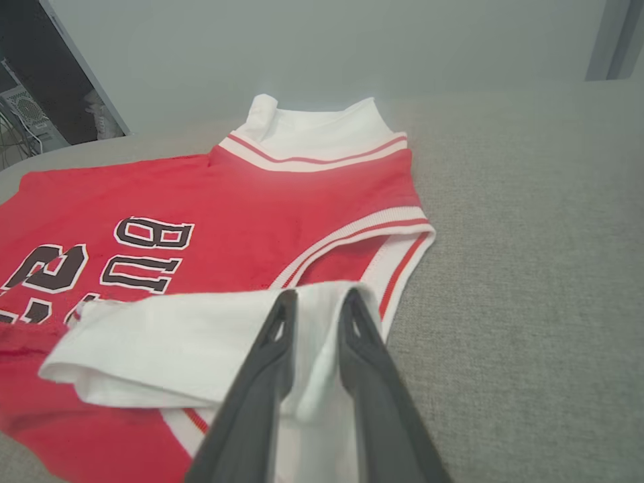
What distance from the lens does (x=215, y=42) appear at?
0.588m

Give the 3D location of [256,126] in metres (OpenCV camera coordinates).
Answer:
(-0.055, -0.097, 0.277)

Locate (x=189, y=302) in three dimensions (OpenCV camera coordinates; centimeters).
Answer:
(-4.8, 2.2, 11.8)

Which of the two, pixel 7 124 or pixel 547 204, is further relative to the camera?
pixel 7 124

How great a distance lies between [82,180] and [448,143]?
0.330 m

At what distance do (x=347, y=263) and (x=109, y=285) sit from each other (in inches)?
5.90

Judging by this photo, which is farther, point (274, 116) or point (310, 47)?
point (310, 47)

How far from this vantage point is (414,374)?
0.132 meters

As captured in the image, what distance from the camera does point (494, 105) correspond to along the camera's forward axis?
0.267 meters

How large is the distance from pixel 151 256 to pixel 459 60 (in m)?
0.548

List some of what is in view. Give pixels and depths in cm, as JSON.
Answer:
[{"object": "jersey", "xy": [286, 194], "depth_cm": 22.2}]

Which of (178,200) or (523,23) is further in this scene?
(523,23)

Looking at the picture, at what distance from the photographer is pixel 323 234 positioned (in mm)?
183

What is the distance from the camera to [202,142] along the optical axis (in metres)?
0.350

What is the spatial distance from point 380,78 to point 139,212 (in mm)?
484

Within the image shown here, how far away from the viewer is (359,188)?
0.661 feet

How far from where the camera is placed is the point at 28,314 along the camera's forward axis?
0.195 meters

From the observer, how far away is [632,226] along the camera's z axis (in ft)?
0.510
